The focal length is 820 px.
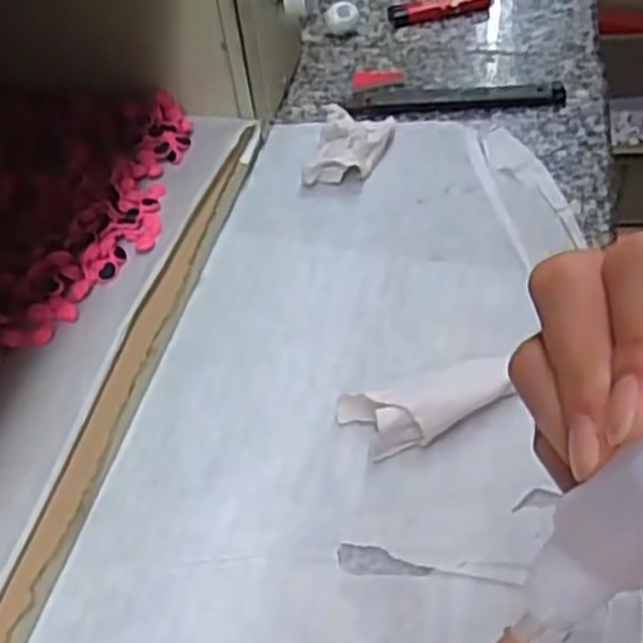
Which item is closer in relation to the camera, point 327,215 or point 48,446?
point 48,446

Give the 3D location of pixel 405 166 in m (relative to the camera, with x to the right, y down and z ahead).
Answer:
(0.052, -0.094, 0.507)

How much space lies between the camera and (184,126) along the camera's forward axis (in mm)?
506

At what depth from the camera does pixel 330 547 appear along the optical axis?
331 millimetres

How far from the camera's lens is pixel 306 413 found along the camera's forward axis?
0.38 metres

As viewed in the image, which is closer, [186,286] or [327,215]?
[186,286]

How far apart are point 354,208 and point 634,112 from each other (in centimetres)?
192.8

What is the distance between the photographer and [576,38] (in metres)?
0.63

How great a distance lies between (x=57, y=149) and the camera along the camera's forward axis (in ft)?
1.62

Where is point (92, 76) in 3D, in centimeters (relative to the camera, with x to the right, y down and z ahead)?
(-14.1, -15.1, 52.2)

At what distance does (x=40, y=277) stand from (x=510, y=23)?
42.6cm

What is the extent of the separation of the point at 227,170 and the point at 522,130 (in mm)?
197

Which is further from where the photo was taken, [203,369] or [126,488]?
[203,369]

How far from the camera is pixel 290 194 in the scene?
49.7cm

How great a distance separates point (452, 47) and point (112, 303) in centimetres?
35.6

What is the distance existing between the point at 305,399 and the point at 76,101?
262 mm

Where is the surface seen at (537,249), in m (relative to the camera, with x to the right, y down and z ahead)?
(0.120, -0.039, 0.455)

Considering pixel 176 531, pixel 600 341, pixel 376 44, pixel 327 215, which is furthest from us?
pixel 376 44

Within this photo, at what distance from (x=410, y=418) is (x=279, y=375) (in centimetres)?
7.4

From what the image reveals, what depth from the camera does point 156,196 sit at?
18.48 inches

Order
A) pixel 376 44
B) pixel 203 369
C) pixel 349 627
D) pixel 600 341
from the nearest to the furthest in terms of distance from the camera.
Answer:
pixel 600 341
pixel 349 627
pixel 203 369
pixel 376 44

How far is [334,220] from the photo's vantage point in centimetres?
47.8

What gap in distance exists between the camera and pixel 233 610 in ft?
1.04
